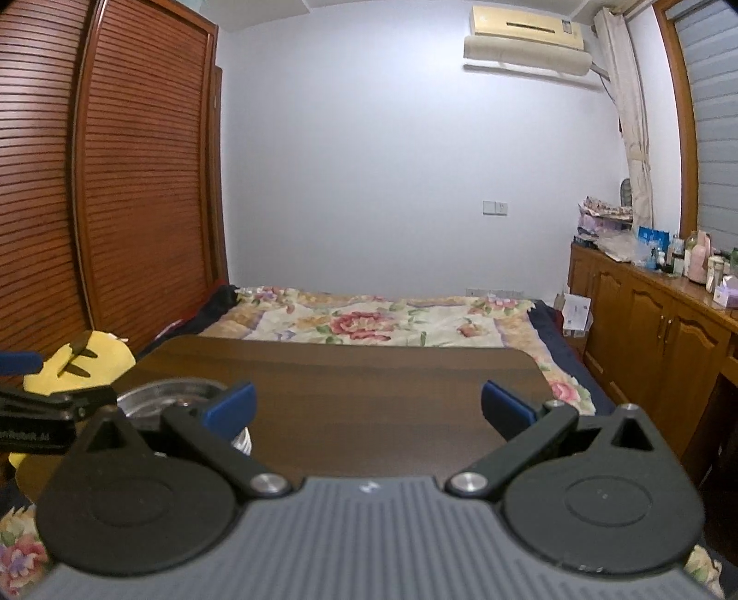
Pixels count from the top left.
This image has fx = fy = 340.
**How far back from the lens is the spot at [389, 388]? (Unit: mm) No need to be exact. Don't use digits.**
Four hundred twenty-three millimetres.

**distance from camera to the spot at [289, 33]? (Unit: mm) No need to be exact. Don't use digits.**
One thousand seven hundred twenty-five millimetres.

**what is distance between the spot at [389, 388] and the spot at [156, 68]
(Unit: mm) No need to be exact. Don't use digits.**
One thousand three hundred nine millimetres.

